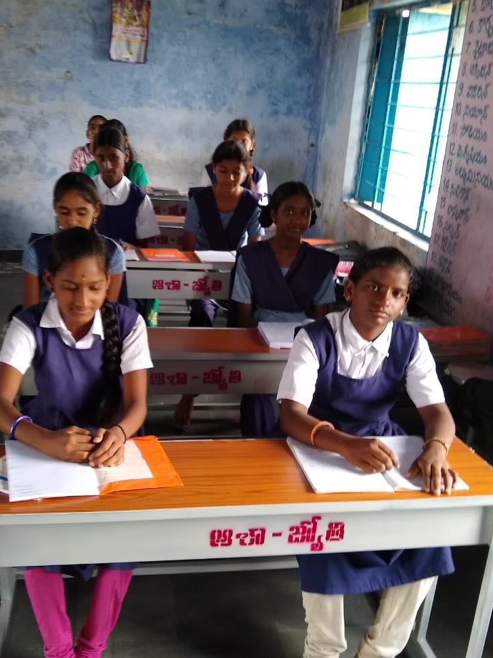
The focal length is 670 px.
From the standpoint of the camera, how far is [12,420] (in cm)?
152

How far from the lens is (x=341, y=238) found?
17.2 ft

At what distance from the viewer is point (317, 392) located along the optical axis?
1752mm

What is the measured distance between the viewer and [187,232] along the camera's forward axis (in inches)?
138

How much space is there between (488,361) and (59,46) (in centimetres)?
435

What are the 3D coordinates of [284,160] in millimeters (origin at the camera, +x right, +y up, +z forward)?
(343, 1513, 6080)

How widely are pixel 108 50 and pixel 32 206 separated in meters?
1.45

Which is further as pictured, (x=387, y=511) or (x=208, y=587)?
(x=208, y=587)

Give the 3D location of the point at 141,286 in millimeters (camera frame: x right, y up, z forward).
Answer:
(-483, 196, 3090)

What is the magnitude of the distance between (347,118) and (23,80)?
2.65 m

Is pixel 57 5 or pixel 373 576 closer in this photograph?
pixel 373 576

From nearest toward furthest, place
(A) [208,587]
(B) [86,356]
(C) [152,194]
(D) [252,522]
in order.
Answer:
(D) [252,522] < (B) [86,356] < (A) [208,587] < (C) [152,194]

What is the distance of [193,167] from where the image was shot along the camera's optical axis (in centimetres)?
600

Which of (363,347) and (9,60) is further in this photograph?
(9,60)

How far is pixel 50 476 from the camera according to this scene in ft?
4.25

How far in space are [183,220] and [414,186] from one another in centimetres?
153

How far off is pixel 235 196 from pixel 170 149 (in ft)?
8.85

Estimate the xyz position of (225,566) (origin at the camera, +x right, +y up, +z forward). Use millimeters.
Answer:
(-61, -704, 1970)

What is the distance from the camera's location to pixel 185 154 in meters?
5.93

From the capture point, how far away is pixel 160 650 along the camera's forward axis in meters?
1.79

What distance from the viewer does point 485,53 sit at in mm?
3129

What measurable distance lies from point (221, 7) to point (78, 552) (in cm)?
531

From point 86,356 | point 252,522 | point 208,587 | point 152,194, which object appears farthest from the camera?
point 152,194
